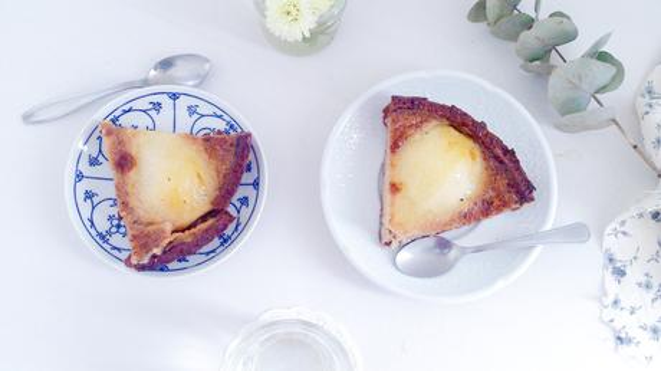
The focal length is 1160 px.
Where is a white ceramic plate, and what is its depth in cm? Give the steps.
Pixel: (364, 183)
Edges: (324, 163), (553, 212)
Size in the image = sqrt((553 - 324)^2 + (212 - 163)^2) = 234 px
True size ≈ 17.1 cm
Depth = focal length * true size / size in the image = 1160 * 17.1 / 234 = 84.8 cm
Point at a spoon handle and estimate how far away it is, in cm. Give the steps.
Pixel: (74, 102)
Edges: (23, 120), (145, 81)
Size in the image = sqrt((145 - 23)^2 + (120 - 81)^2) = 128 px
True size ≈ 9.5 cm
Depth = focal length * true size / size in the image = 1160 * 9.5 / 128 = 86.1 cm
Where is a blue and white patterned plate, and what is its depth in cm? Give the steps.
Pixel: (157, 118)
Edges: (65, 193), (259, 147)
Size in the image = sqrt((259 - 65)^2 + (193 - 147)^2) = 199 px
True size ≈ 14.5 cm
Depth = focal length * true size / size in the image = 1160 * 14.5 / 199 = 84.5 cm
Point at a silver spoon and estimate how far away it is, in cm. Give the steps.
Pixel: (454, 252)
Edges: (395, 263), (588, 230)
Size in the image = sqrt((588 - 395)^2 + (263 - 230)^2) = 196 px
True size ≈ 14.0 cm
Depth = focal length * true size / size in the image = 1160 * 14.0 / 196 = 82.9 cm
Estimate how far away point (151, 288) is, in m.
0.839
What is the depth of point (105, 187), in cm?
84.6
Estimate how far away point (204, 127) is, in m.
0.855
